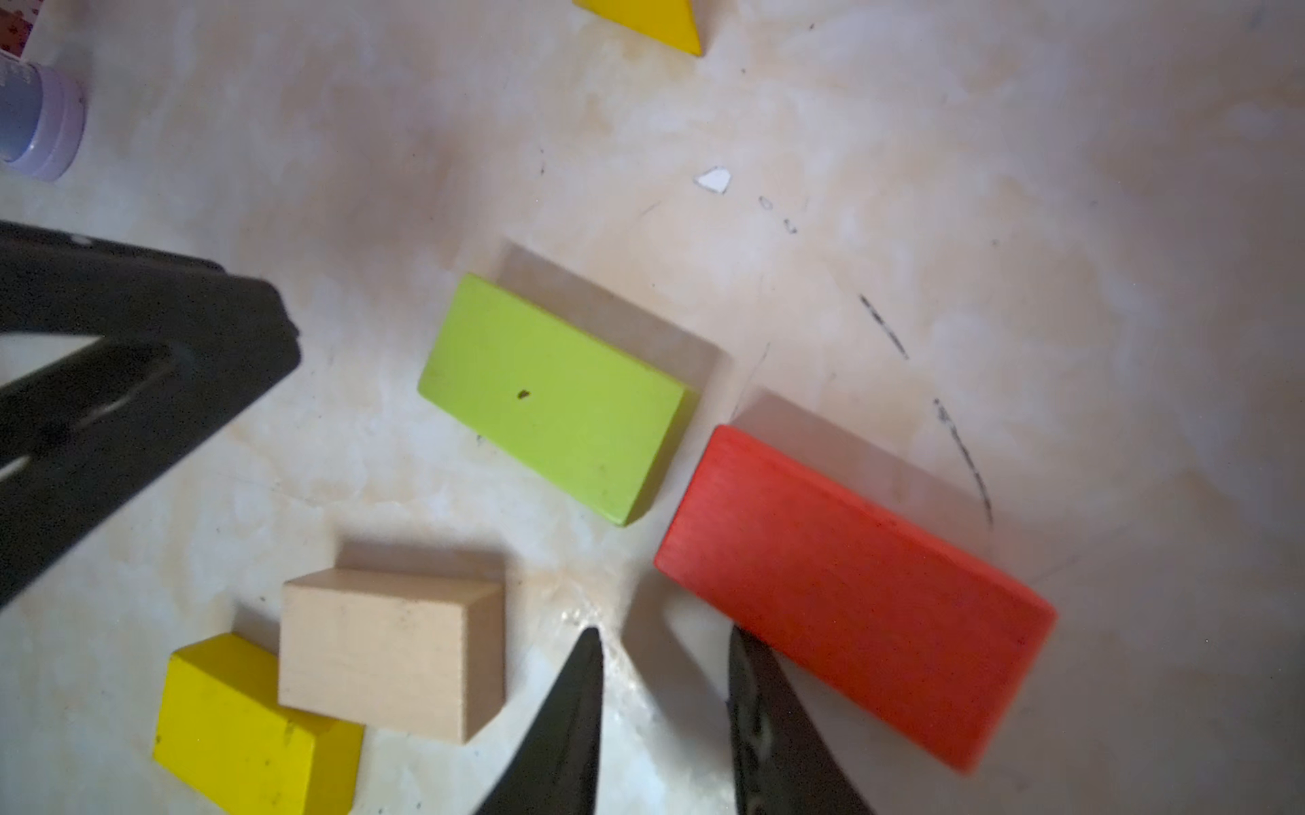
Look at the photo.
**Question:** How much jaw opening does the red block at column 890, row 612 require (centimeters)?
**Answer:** 2.9cm

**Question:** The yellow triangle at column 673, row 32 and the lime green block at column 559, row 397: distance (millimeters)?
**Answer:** 84mm

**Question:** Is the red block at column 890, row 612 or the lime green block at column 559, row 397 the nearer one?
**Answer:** the red block

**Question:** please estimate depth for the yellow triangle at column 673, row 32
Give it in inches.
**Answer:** 4.2in

